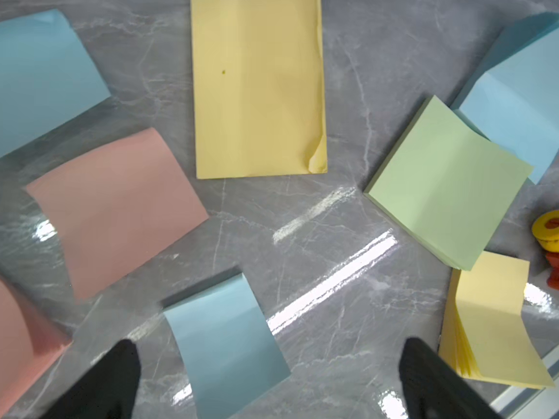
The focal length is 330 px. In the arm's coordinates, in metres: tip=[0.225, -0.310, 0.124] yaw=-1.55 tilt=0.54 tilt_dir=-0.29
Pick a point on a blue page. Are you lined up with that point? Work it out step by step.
Blue page: pixel (224, 350)
Going straight down, the gripper lands at: (240, 266)
Offset right in the image ≈ -0.010 m
Offset up in the image ≈ -0.041 m
Image right, in the arm's axes = (cos(yaw), sin(yaw)) = (cos(-1.55), sin(-1.55)) = (0.021, -1.000)
Image up, in the arm's axes = (-sin(yaw), cos(yaw)) = (1.000, 0.021)
Move = offset right * image right + offset up * image up = -0.010 * (0.021, -1.000) + (-0.041) * (1.000, 0.021) = (-0.041, 0.009) m
Goal = tip + move = (0.225, -0.310) + (-0.041, 0.009) = (0.184, -0.301) m
Distance to move = sqrt((-0.041)^2 + 0.009^2) = 0.042 m
Lined up (within 0.02 m)? 0.042 >= 0.02, so no
